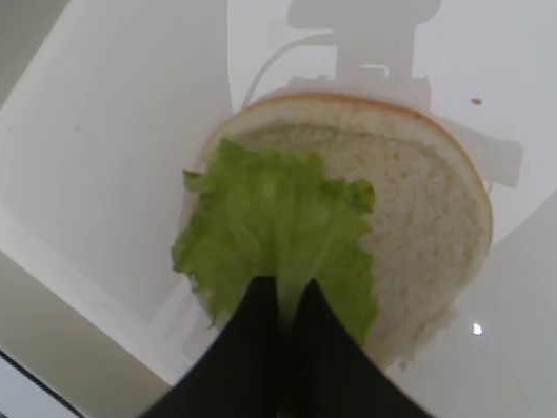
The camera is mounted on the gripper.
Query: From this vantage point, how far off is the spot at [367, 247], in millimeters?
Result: 147 mm
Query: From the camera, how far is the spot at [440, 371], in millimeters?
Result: 174 mm
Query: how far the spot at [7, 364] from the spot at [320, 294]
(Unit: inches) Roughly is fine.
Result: 5 in
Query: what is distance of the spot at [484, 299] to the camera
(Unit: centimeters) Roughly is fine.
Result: 16 cm
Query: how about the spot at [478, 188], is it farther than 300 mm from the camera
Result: no
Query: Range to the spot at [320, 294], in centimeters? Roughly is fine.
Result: 11 cm
